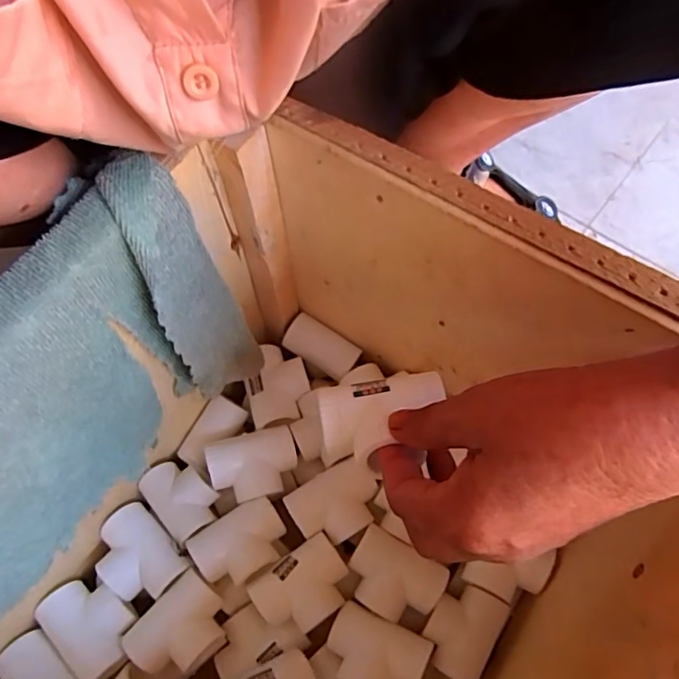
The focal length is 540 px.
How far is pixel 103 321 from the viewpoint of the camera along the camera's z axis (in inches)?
10.27

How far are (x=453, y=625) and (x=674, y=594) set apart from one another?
0.169 meters

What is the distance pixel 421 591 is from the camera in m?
0.335

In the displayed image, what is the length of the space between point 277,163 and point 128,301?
105 mm

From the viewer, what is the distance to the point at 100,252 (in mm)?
241

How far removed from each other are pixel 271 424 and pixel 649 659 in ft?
0.898

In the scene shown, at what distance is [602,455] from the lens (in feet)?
0.522

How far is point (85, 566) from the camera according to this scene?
0.361 meters

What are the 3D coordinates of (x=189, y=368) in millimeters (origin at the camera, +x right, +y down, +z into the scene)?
(-87, 18, 310)

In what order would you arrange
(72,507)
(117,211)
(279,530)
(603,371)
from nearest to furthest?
1. (603,371)
2. (117,211)
3. (72,507)
4. (279,530)

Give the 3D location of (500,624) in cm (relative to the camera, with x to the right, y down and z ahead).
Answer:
(10.6, 18.7, 33.1)

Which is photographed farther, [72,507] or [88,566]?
[88,566]

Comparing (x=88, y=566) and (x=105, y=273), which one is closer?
(x=105, y=273)

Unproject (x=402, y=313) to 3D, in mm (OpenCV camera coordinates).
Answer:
(40, -15, 345)

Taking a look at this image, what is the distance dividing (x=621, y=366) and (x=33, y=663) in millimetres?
383

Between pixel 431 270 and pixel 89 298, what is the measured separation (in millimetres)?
168

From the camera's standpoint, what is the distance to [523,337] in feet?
0.935

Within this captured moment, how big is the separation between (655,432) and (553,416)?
28mm

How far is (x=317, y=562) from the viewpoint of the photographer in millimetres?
342

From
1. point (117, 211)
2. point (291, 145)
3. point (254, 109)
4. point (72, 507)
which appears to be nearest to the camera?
point (254, 109)

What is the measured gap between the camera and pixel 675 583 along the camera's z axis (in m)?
0.201

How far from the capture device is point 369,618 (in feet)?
1.092

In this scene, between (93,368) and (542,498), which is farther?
(93,368)
